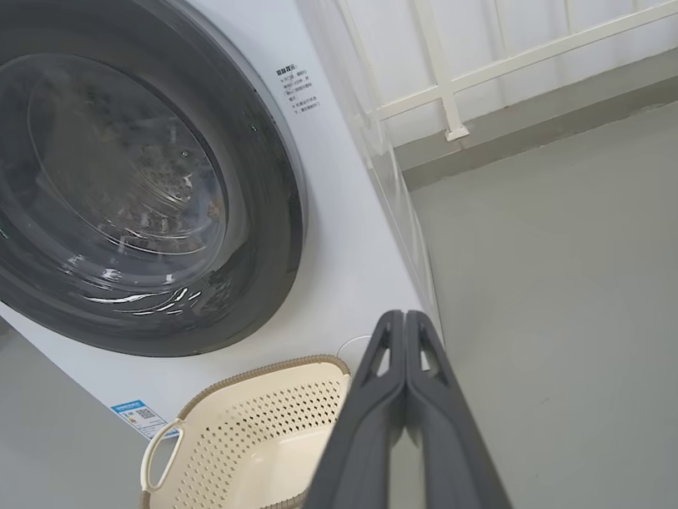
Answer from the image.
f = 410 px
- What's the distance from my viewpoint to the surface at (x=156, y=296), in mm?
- The surface at (x=156, y=296) has a depth from the camera of 567 millimeters.
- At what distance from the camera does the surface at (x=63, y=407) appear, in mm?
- From where the picture was taken, the surface at (x=63, y=407) is about 1052 millimeters away.
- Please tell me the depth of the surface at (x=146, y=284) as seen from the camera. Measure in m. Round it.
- Measured from the camera, the surface at (x=146, y=284) is 0.58 meters away.
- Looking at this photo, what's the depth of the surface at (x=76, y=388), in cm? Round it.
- The surface at (x=76, y=388) appears at a camera distance of 110 centimeters.
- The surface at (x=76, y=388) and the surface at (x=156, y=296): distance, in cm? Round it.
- The direct distance between the surface at (x=76, y=388) and the surface at (x=156, y=296) works out to 73 centimeters.
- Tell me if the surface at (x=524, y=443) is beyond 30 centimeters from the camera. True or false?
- True
